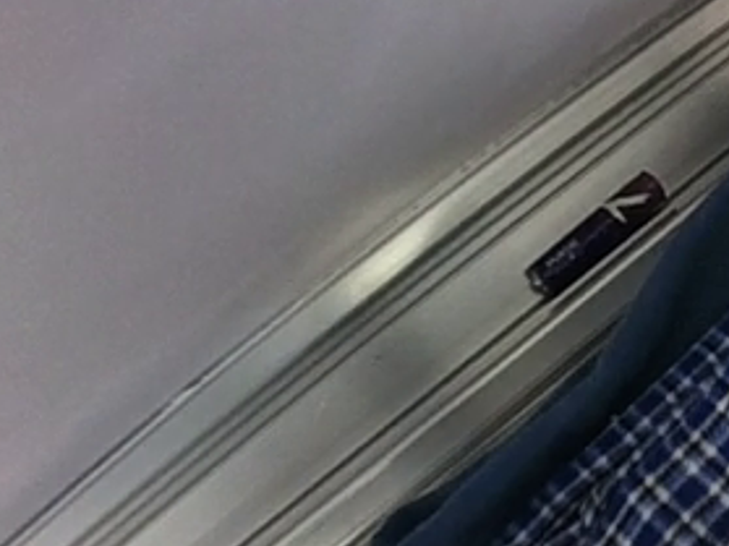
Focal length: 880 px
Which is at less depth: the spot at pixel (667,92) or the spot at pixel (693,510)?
the spot at pixel (693,510)
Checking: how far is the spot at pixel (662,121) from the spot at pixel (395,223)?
about 78 mm
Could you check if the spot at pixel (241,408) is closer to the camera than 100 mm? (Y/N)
N
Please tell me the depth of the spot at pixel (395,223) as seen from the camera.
about 231 mm
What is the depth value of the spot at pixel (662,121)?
about 230 mm
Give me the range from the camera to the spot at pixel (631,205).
about 224 mm
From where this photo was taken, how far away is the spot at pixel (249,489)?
about 218 mm
